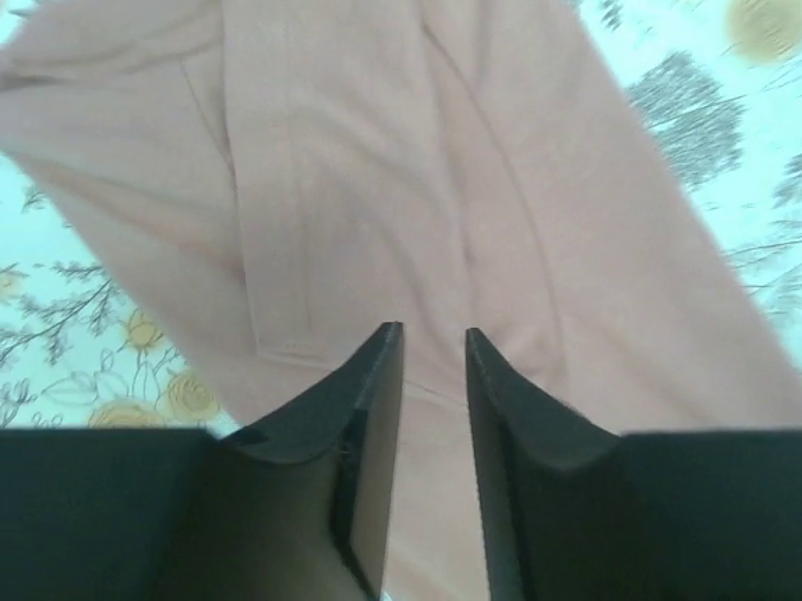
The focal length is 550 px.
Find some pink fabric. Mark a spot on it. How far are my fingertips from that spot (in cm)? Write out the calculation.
Where the fingertips would meet: pixel (430, 337), depth ≈ 14.9 cm
Pink fabric: pixel (308, 137), depth ≈ 24.3 cm
Ahead = object depth - fingertip depth = 24.3 - 14.9 = 9.4 cm
Right of the fingertips ≈ -5.5 cm
Down from the fingertips ≈ -7.8 cm
Straight-line distance = √(ahead² + right² + down²) = √(9.4² + (-5.5)² + (-7.8)²) = 13.4 cm
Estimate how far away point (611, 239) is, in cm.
25.3
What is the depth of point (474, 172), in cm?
24.8
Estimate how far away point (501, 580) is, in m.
0.08
